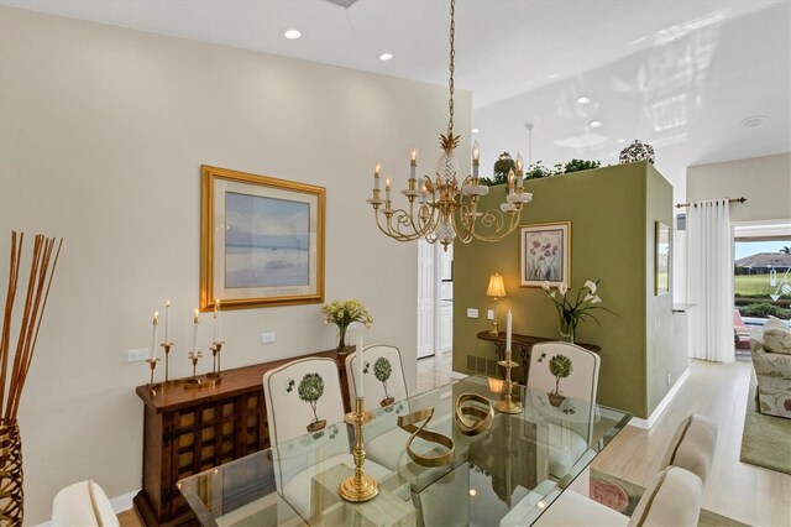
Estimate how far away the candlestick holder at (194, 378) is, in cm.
246.1
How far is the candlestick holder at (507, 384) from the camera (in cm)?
226.8
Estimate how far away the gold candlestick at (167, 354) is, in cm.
242.0
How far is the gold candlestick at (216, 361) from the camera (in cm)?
258.6
